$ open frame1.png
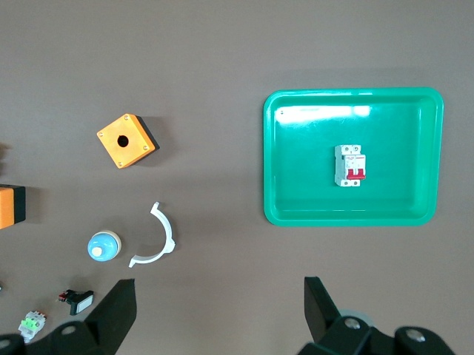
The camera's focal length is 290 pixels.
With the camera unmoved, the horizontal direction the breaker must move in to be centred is left.
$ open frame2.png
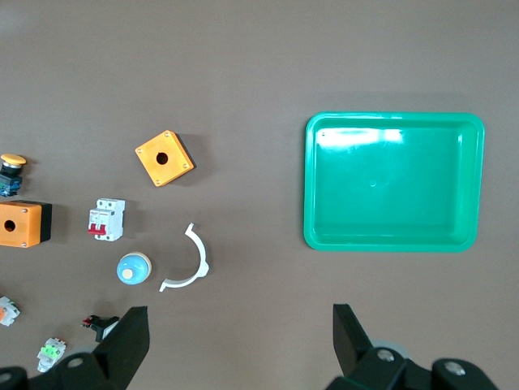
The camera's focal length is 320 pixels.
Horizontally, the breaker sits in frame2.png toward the left.
